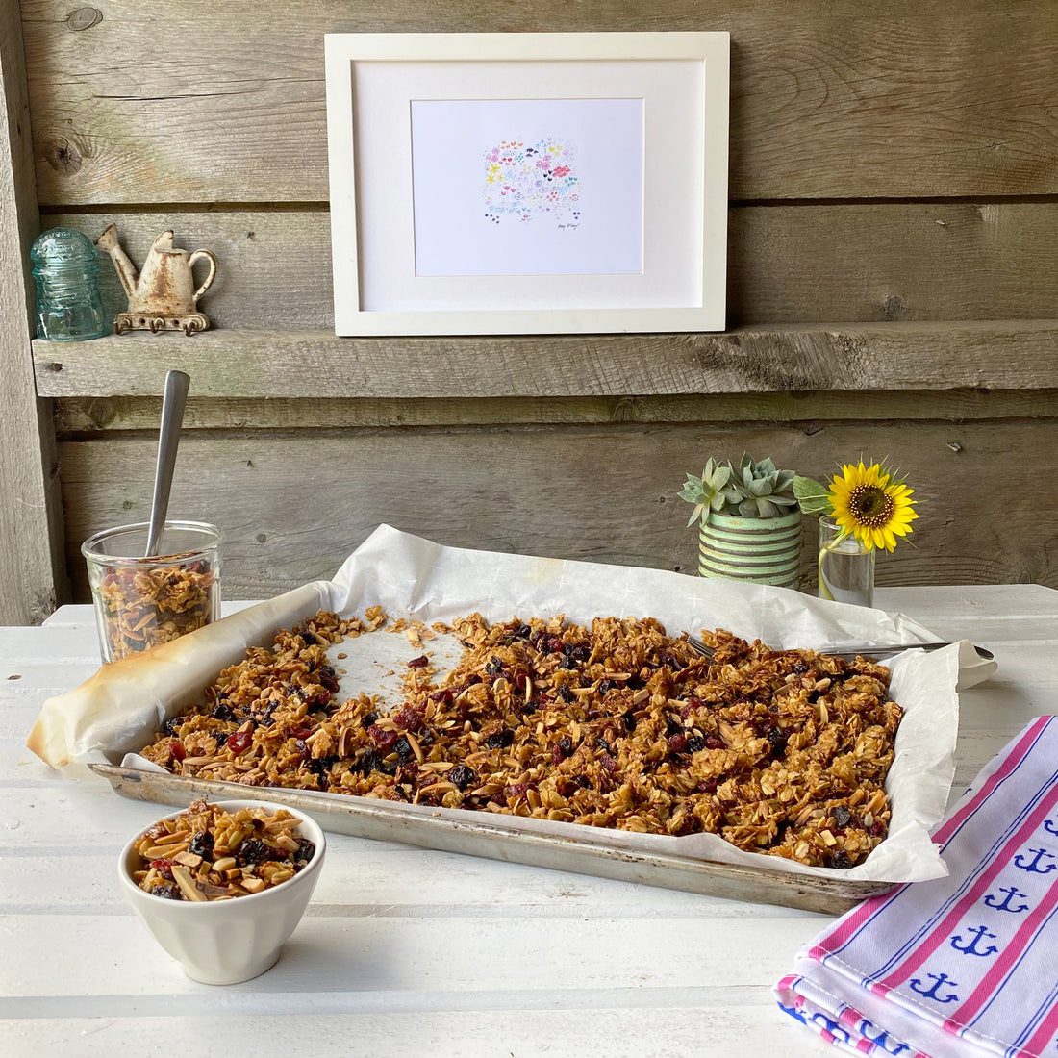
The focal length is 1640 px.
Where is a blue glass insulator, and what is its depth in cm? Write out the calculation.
Position in the image: (67, 287)
Edge pixels: (59, 228), (76, 340)
Apparent span = √((76 - 59)² + (340 - 228)²) = 113 px
Actual span ≈ 9.9 cm
Distance from the camera = focal length × actual span / apparent span = 1640 × 9.9 / 113 = 143.7 cm
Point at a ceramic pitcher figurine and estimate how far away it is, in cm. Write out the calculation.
Position in the image: (160, 286)
Edge pixels: (103, 233), (207, 328)
Apparent span = √((207 - 103)² + (328 - 233)²) = 141 px
Actual span ≈ 12.4 cm
Distance from the camera = focal length × actual span / apparent span = 1640 × 12.4 / 141 = 144.2 cm
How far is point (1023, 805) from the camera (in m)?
0.961
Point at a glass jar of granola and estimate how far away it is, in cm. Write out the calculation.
Position in the image: (152, 585)
Edge pixels: (96, 622), (220, 539)
Apparent span = √((220 - 96)² + (622 - 539)²) = 149 px
Actual span ≈ 10.2 cm
Distance from the camera = focal length × actual span / apparent span = 1640 × 10.2 / 149 = 112.3 cm
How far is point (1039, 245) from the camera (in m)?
1.495
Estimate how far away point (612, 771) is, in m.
0.986
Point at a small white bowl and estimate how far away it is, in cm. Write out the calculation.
Position in the image: (232, 920)
Edge pixels: (154, 933), (314, 887)
Apparent span = √((314 - 154)² + (933 - 887)²) = 166 px
Actual span ≈ 8.5 cm
Distance from the camera = focal length × actual span / apparent span = 1640 × 8.5 / 166 = 84.0 cm
